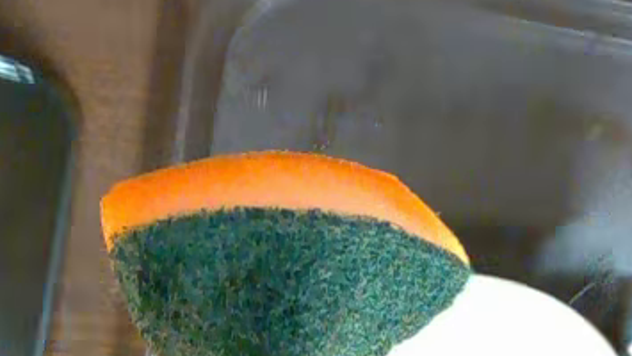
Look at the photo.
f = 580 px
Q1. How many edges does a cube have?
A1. Twelve

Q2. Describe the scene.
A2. A sponge with an orange layer and a dark green scouring side is seen close up, with a smooth white shape next to it. Behind it is a clear or greyish plastic-looking surface with a raised rim, resting on brown wood. A dark object with a rounded corner is partly visible on the left.

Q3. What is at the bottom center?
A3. A scouring sponge

Q4. Estimate how far from the lens the spot at x=335, y=89 is. In cm, please.
A4. 23.0 centimetres

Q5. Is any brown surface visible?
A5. Yes, a brown surface shows on the left side.

